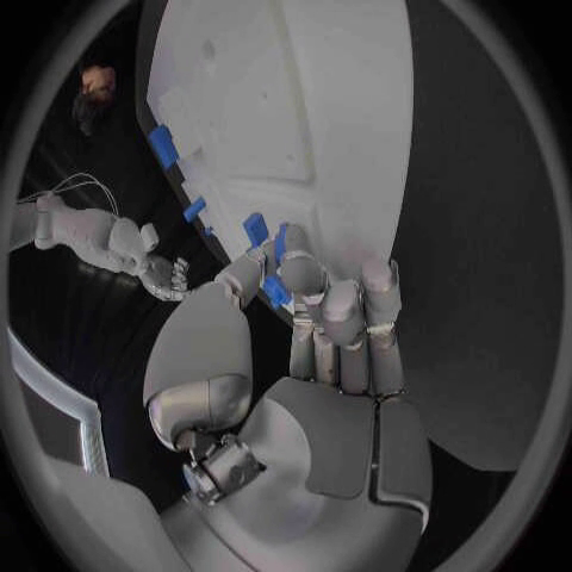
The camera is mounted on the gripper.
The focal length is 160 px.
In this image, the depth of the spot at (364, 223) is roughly 0.088 m.
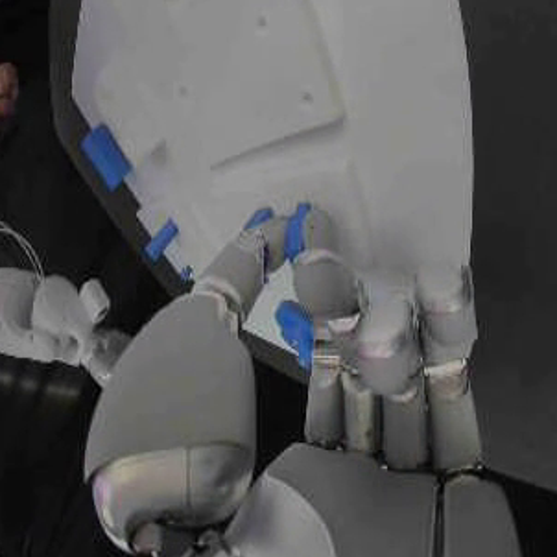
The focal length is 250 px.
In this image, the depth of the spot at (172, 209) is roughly 0.237 m.
